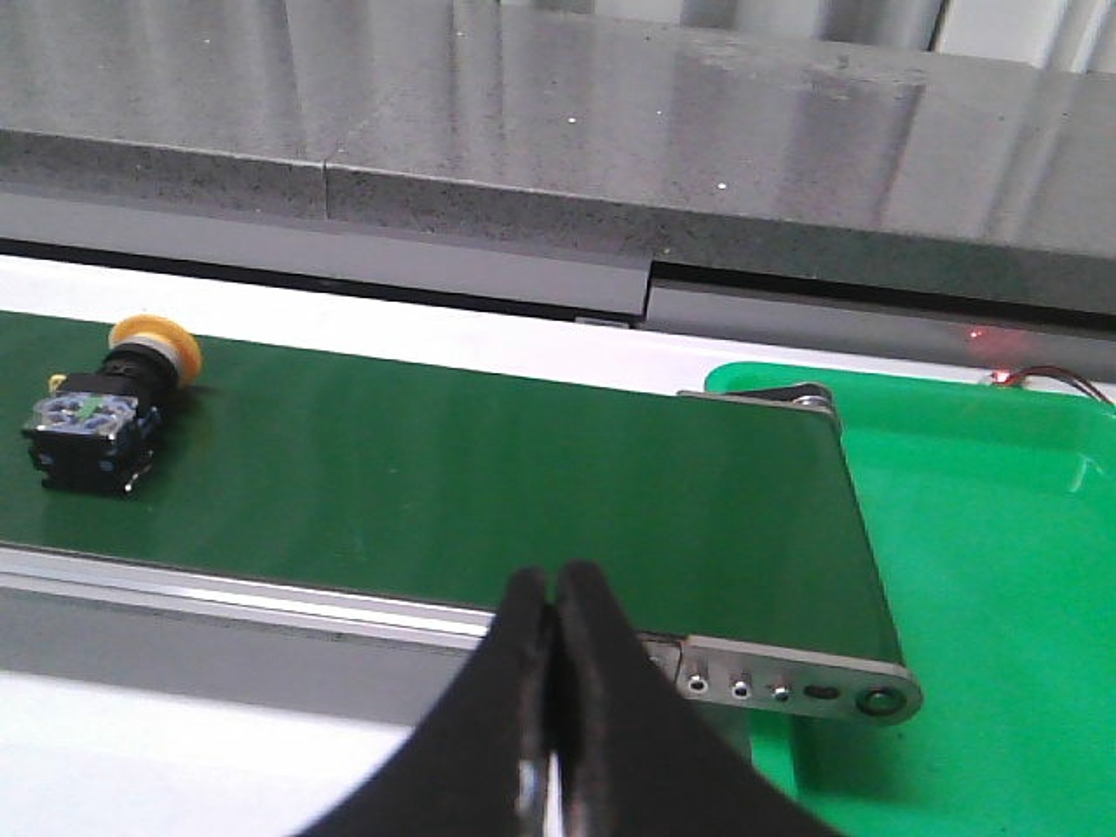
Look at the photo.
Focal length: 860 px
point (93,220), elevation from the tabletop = 1.4 in
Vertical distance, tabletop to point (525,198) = 3.5 in
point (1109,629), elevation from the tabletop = 0.0 in
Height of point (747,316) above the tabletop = 0.6 in
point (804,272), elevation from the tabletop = 2.3 in
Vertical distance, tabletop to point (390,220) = 2.5 in
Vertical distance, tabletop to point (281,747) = 0.0 in
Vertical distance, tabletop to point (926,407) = 0.8 in
